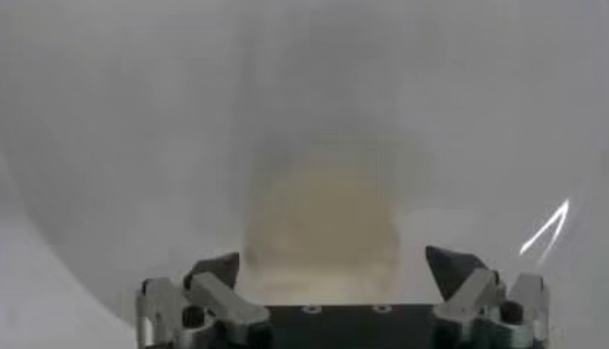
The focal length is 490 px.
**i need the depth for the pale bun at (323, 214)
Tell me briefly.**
Its depth is about 25.6 centimeters.

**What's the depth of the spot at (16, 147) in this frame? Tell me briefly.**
The camera is 20.1 centimeters from the spot at (16, 147).

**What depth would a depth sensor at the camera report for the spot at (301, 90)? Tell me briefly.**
About 24.6 centimeters from the camera.

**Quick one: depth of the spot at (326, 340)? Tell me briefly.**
Somewhere near 15.0 centimeters.

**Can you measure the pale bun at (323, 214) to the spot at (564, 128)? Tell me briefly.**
Best guess: 14.9 centimeters.

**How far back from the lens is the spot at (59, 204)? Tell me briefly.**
About 21.2 centimeters from the camera.

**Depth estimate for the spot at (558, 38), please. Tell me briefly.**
Close to 26.4 centimeters.

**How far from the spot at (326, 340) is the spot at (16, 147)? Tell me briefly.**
Somewhere around 15.0 centimeters.

